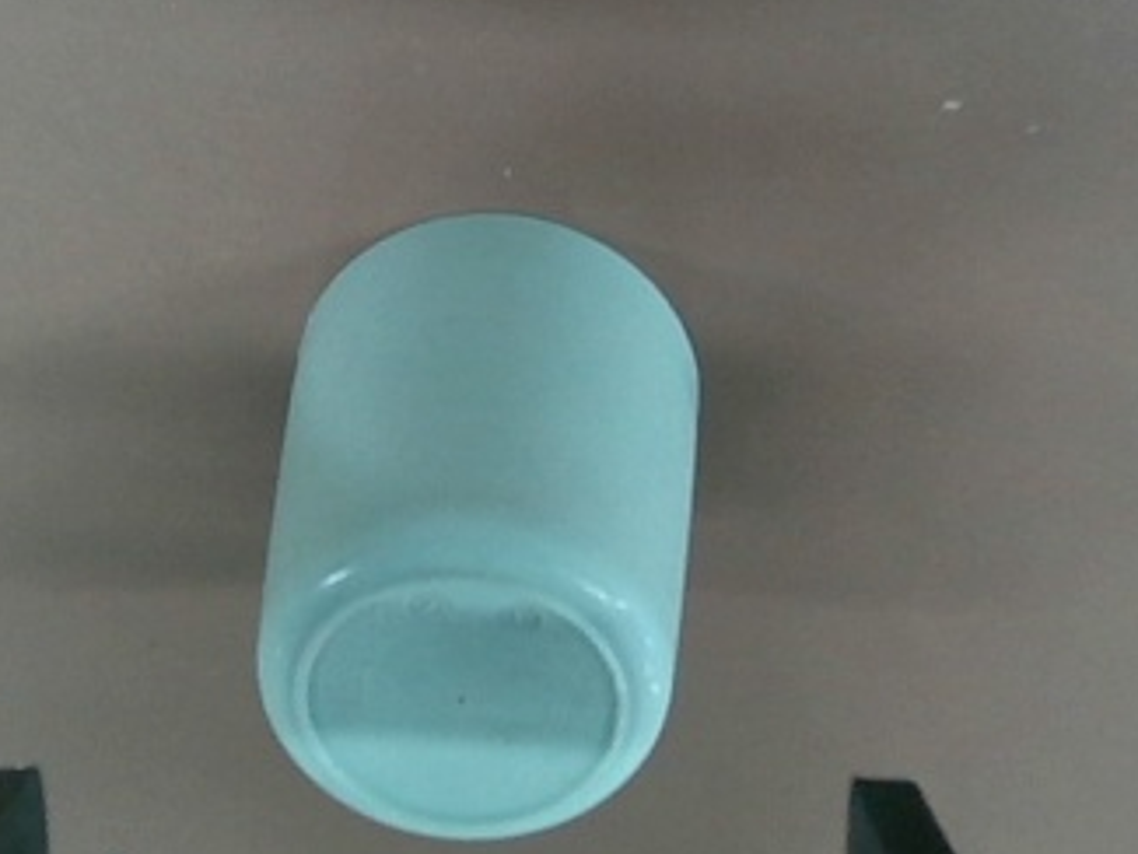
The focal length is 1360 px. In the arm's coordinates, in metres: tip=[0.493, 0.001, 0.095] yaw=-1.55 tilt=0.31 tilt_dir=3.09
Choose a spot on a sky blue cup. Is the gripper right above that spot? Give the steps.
Sky blue cup: pixel (491, 425)
Spot straight below the gripper: (471, 704)
Error right in the picture ≈ 0.003 m
Error up in the picture ≈ 0.027 m
Picture right, in the arm's axes = (cos(yaw), sin(yaw)) = (cos(-1.55), sin(-1.55)) = (0.021, -1.000)
Picture up, in the arm's axes = (-sin(yaw), cos(yaw)) = (1.000, 0.021)
Move = error right · picture right + error up · picture up = 0.003 · (0.021, -1.000) + 0.027 · (1.000, 0.021) = (0.027, -0.002) m
Goal = tip + move = (0.493, 0.001) + (0.027, -0.002) = (0.520, -0.001) m
Distance to move = √(0.027² + (-0.002)²) = 0.027 m
Lined up (within 0.02 m)? 0.027 ≥ 0.02, so no
